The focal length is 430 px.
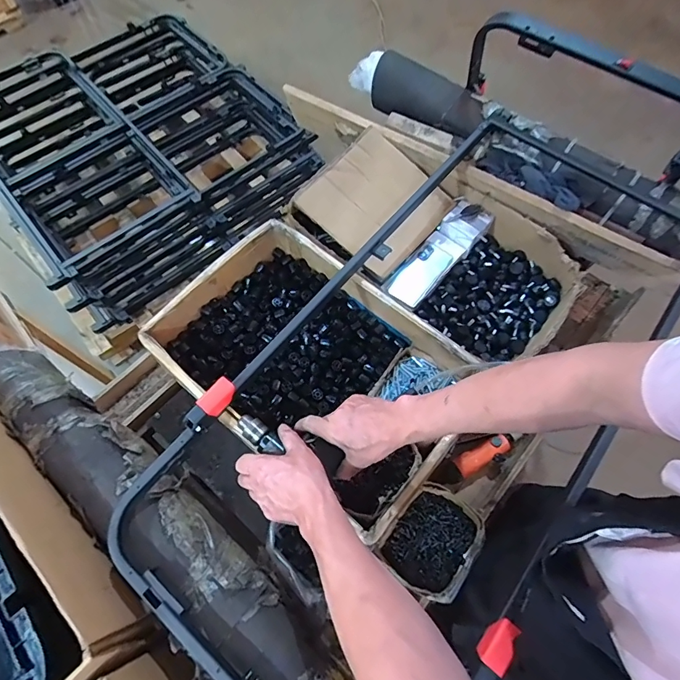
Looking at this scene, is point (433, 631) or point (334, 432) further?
point (334, 432)

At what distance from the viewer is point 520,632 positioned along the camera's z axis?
482 millimetres

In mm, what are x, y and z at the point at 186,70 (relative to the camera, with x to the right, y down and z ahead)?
(-793, -1394, 2206)

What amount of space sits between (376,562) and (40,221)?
5.896ft

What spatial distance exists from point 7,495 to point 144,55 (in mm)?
2312

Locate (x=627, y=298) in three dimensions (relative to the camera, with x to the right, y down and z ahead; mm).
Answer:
(674, -98, 999)

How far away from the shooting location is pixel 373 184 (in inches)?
36.89

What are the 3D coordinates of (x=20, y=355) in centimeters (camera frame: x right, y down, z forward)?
(-55.7, 2.7, 74.3)

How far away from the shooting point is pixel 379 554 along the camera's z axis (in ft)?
2.411

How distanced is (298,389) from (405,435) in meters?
0.301

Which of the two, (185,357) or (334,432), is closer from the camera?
(334,432)

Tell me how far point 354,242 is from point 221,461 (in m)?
0.522

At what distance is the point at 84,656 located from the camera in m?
0.464

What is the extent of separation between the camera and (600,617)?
1.083ft

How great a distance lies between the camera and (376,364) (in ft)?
2.760

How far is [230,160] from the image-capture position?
2030 mm

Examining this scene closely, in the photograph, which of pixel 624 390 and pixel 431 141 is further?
pixel 431 141

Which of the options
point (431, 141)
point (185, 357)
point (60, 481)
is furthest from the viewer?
point (431, 141)

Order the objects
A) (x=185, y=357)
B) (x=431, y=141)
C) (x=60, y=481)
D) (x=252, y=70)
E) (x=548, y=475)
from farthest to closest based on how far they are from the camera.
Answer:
(x=252, y=70) > (x=548, y=475) > (x=431, y=141) > (x=185, y=357) > (x=60, y=481)

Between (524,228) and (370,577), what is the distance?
0.753 m

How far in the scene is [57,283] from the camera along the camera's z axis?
134.4 cm

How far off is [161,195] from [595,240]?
1.807 m

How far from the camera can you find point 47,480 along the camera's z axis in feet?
2.119
